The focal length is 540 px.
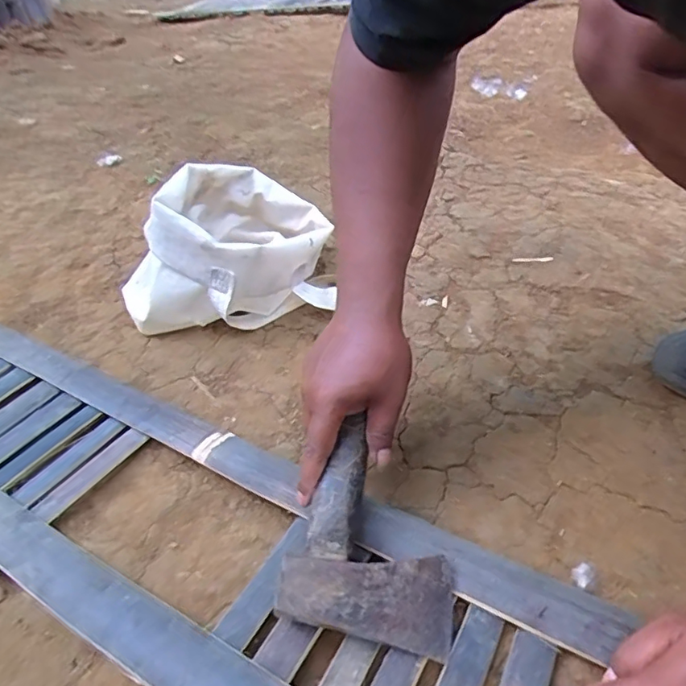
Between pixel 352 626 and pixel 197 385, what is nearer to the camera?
pixel 352 626

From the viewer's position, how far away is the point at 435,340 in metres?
0.610

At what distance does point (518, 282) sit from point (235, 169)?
394mm

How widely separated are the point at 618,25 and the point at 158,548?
563mm

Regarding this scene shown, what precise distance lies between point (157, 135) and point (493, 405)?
1123 millimetres

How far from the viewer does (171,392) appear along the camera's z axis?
0.611m

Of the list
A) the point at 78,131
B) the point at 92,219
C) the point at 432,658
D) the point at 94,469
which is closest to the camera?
the point at 432,658

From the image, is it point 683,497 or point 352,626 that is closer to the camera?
point 352,626

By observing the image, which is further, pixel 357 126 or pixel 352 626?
pixel 357 126

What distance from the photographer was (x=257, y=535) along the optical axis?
1.535 ft

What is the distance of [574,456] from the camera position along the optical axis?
1.559 ft

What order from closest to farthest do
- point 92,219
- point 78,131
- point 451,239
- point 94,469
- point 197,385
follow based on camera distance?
point 94,469
point 197,385
point 451,239
point 92,219
point 78,131

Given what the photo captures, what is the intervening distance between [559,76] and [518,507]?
1.151 meters

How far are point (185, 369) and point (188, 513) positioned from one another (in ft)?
0.630

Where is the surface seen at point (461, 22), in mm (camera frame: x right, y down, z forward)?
(75, -201, 342)

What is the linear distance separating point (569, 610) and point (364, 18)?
428 mm

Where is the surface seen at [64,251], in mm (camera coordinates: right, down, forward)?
(-462, -152, 906)

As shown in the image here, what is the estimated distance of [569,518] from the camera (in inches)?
17.18

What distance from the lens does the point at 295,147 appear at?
1.143 metres

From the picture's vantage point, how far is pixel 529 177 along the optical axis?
88.9 centimetres

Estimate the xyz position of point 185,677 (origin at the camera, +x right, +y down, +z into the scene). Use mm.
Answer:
(-103, 220, 354)

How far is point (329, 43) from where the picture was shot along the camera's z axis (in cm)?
196.5

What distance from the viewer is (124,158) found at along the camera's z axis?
1.209m
